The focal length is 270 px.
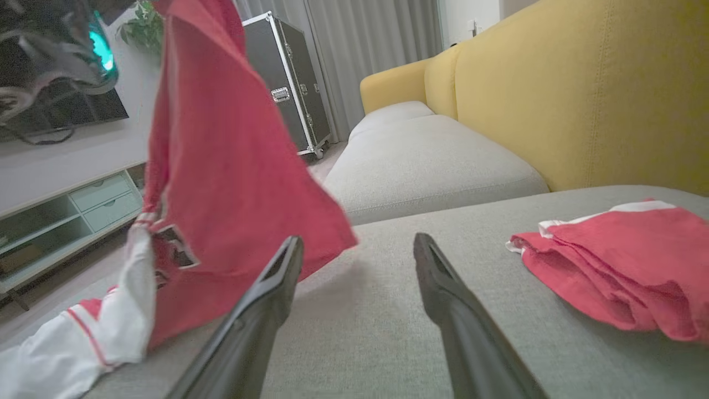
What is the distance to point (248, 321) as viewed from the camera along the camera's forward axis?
0.237 ft

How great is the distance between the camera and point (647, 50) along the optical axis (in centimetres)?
38.7

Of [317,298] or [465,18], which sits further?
[465,18]

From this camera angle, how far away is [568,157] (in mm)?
530

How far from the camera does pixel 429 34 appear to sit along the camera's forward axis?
3.046m

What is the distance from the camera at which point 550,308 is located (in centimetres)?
21.6

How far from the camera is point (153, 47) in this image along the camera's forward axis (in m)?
2.665

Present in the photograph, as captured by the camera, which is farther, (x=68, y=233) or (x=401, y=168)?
(x=68, y=233)

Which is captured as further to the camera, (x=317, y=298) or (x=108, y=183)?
(x=108, y=183)

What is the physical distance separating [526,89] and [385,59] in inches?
118.78

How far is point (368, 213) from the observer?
63.4cm

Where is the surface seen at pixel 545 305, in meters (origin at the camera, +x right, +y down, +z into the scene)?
(0.156, 0.068, 0.220)

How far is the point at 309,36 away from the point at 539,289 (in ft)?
12.335

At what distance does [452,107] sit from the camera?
150.7cm

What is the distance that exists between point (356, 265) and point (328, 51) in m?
3.583

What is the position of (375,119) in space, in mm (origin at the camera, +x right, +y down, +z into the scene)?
(149, -750, 1984)

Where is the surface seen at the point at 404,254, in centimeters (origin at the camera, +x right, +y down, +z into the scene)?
(6.0, 3.8, 33.1)

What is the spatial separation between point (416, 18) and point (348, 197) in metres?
3.289

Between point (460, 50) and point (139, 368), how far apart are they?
164.2cm

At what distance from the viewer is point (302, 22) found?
311.9 centimetres

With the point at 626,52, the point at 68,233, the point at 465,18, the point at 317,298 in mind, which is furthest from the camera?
the point at 465,18

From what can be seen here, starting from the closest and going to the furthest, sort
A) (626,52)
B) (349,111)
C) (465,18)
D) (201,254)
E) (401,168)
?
(201,254), (626,52), (401,168), (465,18), (349,111)
